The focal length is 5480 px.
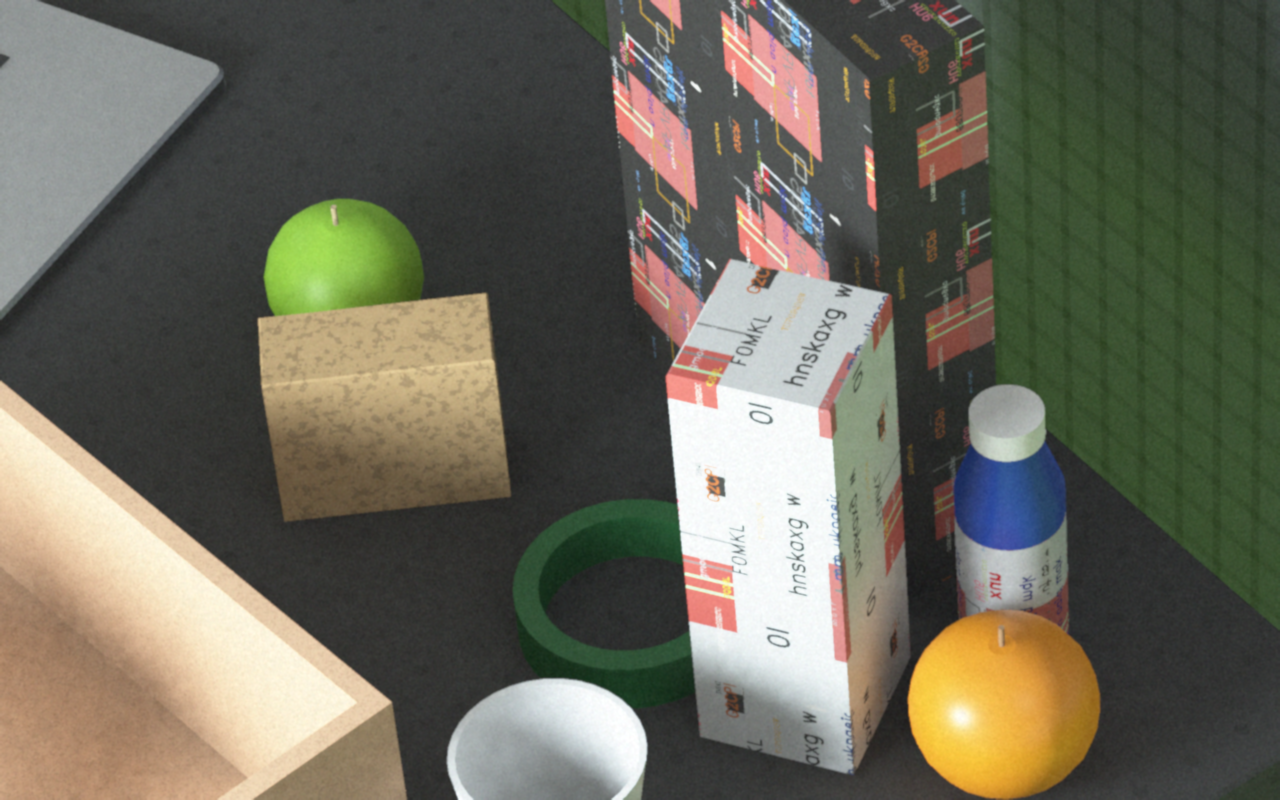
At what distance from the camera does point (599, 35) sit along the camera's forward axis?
9.338 feet

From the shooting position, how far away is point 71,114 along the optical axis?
8.301ft

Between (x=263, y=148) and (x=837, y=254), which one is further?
(x=263, y=148)

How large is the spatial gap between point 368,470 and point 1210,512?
16.78 inches

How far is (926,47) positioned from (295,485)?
1.285ft

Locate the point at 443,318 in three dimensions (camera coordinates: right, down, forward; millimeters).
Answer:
(-83, -34, 2314)

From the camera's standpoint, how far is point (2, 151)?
2.515 m

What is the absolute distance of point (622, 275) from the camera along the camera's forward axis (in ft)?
8.023

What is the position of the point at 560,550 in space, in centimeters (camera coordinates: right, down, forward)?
(-3.3, 6.3, 230.0)

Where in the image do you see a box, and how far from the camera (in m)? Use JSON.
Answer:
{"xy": [822, 192], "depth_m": 2.167}

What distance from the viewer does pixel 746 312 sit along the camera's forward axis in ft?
6.958

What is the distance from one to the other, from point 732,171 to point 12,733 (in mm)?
379

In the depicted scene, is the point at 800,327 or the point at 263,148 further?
the point at 263,148

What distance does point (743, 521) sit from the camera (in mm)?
2142

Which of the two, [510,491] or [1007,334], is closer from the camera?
[510,491]

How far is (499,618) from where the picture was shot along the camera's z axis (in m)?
2.303

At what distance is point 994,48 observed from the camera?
2.490 metres

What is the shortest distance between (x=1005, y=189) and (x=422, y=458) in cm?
36.1
